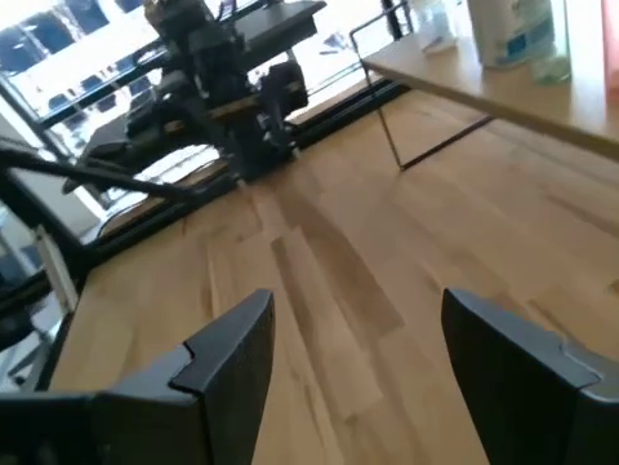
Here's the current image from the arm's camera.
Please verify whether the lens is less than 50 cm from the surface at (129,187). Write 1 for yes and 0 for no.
0
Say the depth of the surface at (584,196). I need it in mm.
Depth: 364 mm.
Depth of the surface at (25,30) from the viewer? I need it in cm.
It's roughly 279.9 cm from the lens.
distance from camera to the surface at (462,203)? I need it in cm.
Its depth is about 43.0 cm.
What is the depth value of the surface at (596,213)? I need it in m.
Depth: 0.345 m.
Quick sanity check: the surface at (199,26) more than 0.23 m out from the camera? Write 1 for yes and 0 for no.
1
